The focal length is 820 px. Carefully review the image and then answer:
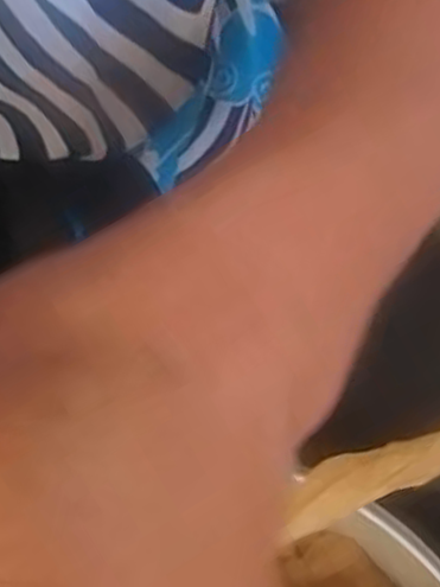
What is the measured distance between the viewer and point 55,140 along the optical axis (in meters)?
0.220

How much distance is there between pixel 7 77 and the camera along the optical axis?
0.206 metres

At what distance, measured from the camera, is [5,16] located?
192 millimetres

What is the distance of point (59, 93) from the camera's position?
0.685 feet

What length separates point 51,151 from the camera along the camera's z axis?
222 mm

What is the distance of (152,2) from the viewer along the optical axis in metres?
0.217
